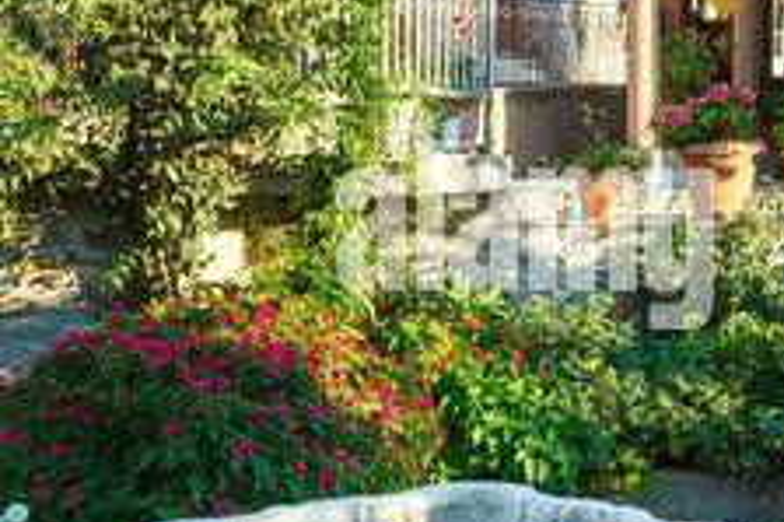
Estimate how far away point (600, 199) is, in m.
11.734
